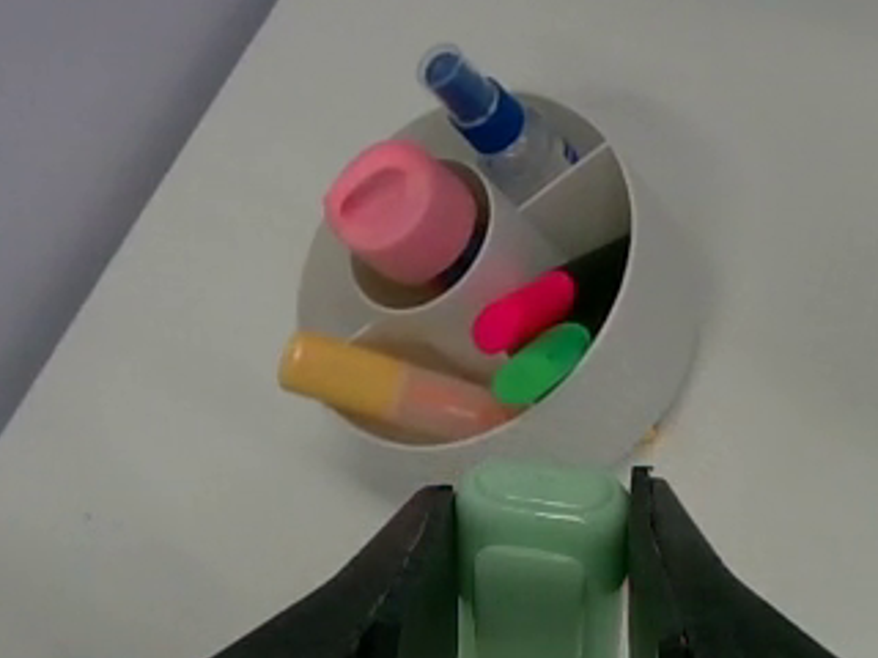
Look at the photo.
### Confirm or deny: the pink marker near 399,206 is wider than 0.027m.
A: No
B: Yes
B: Yes

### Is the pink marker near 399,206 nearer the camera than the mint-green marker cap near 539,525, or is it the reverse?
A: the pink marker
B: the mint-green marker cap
B: the mint-green marker cap

